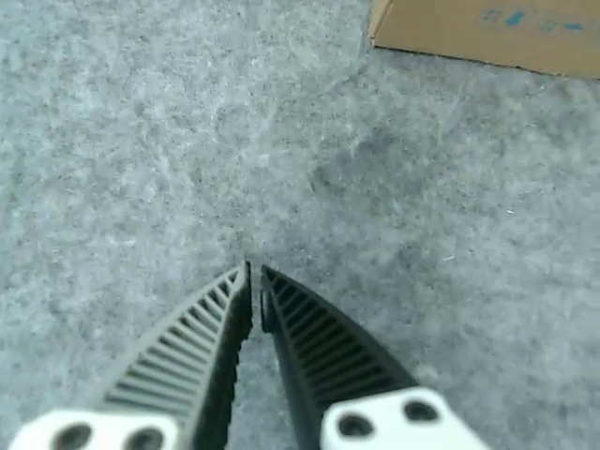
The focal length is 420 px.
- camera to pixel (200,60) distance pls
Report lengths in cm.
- About 18.4cm.
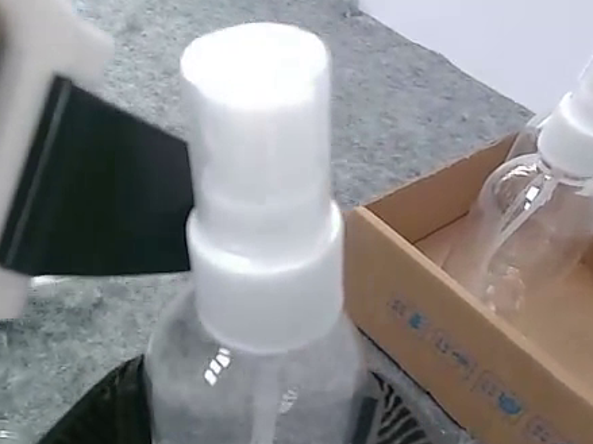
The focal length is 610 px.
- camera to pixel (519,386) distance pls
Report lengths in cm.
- About 23.3cm.
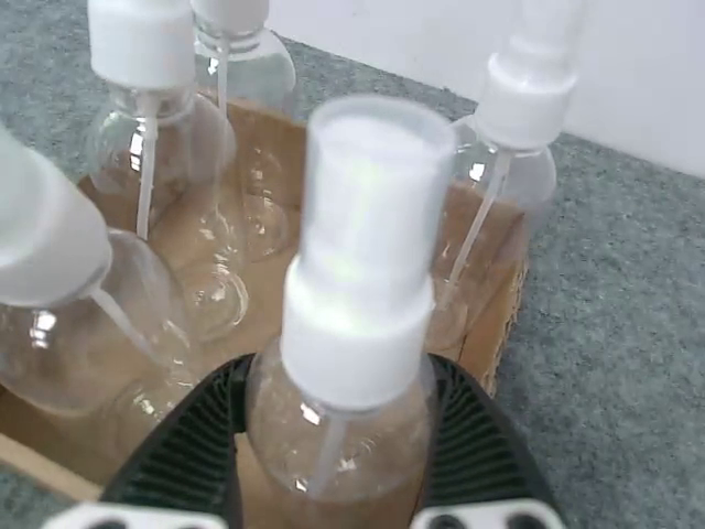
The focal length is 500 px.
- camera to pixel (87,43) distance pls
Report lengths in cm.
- About 30.8cm.
